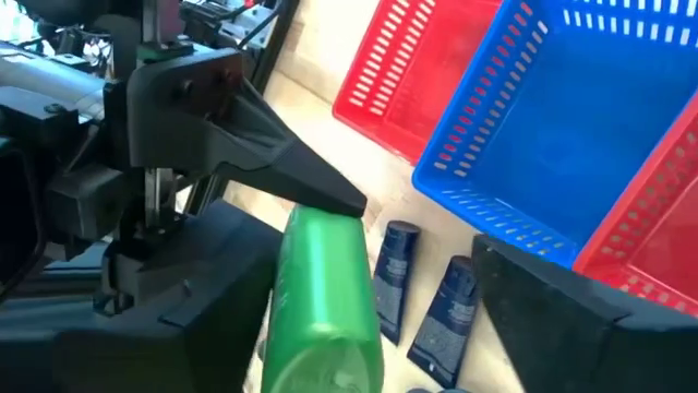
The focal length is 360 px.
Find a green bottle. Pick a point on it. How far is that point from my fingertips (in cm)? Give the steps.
Where the fingertips would meet: at (381, 256), depth ~ 10.9 cm
Green bottle: at (323, 358), depth ~ 7.2 cm
Forward = object depth - fingertip depth = 7.2 - 10.9 = -3.7 cm
Right of the fingertips ~ -1.5 cm
Down from the fingertips ~ 1.5 cm
Total distance = sqrt(forward**2 + right**2 + down**2) = sqrt((-3.7)**2 + (-1.5)**2 + 1.5**2) = 4.3 cm
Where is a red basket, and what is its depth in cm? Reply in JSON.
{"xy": [425, 33], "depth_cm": 31.8}
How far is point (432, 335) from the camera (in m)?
0.270
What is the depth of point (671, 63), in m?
0.199
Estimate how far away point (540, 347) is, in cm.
7.7
